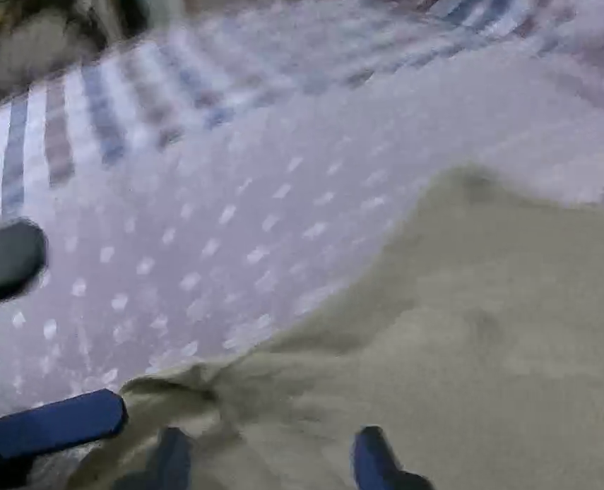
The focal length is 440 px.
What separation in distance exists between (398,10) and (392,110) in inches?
10.90

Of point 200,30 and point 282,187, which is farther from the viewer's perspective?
point 200,30

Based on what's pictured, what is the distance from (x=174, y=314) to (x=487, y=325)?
14.8cm

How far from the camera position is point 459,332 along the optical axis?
0.184 m

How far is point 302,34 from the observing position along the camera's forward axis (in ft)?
1.504

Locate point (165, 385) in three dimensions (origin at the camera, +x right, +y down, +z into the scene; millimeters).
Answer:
(-57, 57, 167)

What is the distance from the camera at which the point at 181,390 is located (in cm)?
16.6

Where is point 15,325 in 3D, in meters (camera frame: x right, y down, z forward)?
(-0.152, 0.037, 0.193)

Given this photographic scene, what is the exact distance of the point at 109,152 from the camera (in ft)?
1.018

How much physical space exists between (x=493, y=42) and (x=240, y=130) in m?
0.342

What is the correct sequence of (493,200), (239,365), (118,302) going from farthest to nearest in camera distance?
(493,200)
(118,302)
(239,365)

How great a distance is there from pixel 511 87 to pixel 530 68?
0.076m

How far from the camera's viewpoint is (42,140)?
32.6 centimetres

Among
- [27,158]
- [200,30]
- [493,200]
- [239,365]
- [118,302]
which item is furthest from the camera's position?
[200,30]

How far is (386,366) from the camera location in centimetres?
17.3

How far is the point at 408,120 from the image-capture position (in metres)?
0.320

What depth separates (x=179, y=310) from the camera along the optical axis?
20.4 cm

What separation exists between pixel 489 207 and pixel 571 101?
23.2 cm

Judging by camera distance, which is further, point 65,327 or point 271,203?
point 271,203

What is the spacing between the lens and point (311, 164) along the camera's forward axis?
287 millimetres

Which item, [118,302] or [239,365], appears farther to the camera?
[118,302]

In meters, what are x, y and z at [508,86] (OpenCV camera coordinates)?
(0.198, -0.161, 0.368)

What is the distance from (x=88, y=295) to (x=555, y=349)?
9.30 inches
